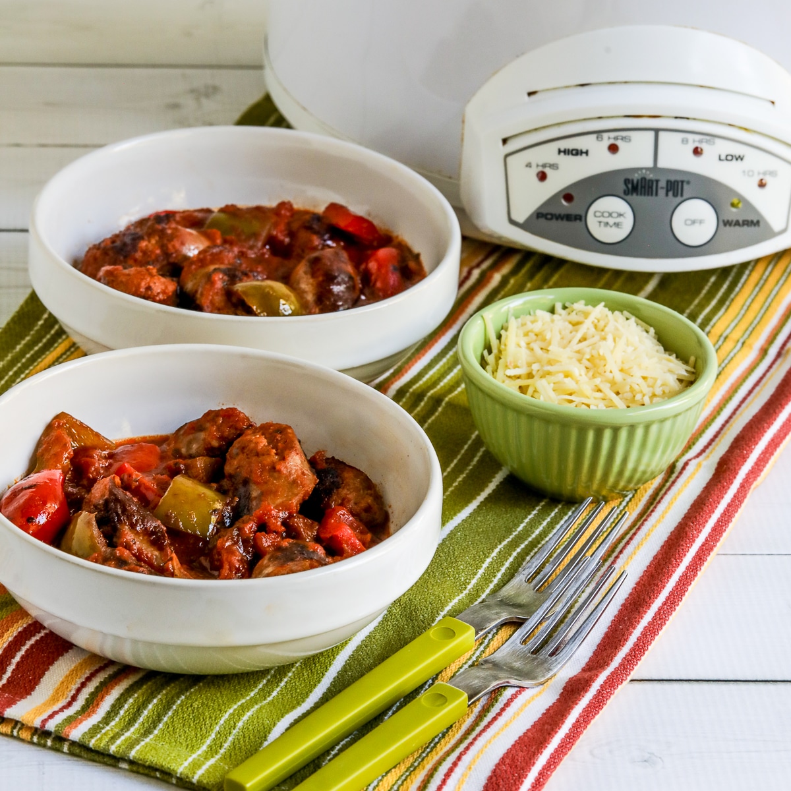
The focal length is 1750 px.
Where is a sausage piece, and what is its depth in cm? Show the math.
Pixel: (325, 281)
Opposite edges: (289, 276), (359, 286)
Span in the image = sqrt((359 - 289)^2 + (286 - 276)^2) = 71 px
Real span ≈ 2.7 cm
Distance = focal length * real span / span in the image = 1750 * 2.7 / 71 = 66.5 cm
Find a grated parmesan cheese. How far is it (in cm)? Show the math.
Pixel: (585, 358)
Opposite edges: (486, 351), (695, 372)
Span in the image = sqrt((695 - 486)^2 + (372 - 351)^2) = 210 px
Real span ≈ 7.7 cm
Distance = focal length * real span / span in the image = 1750 * 7.7 / 210 = 64.2 cm
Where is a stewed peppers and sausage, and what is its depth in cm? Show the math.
Pixel: (254, 260)
Opposite edges: (82, 260), (420, 262)
Span in the image = sqrt((420 - 82)^2 + (262 - 260)^2) = 338 px
Real span ≈ 13.5 cm
Distance = focal length * real span / span in the image = 1750 * 13.5 / 338 = 69.9 cm
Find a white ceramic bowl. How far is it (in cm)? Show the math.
Pixel: (248, 183)
Opposite edges: (32, 225), (456, 253)
Span in the image = sqrt((456 - 32)^2 + (253 - 225)^2) = 425 px
Real span ≈ 17.4 cm
Distance = focal length * real span / span in the image = 1750 * 17.4 / 425 = 71.6 cm
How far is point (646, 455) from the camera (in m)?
0.63
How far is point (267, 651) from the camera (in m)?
0.53
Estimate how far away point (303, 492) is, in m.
0.59
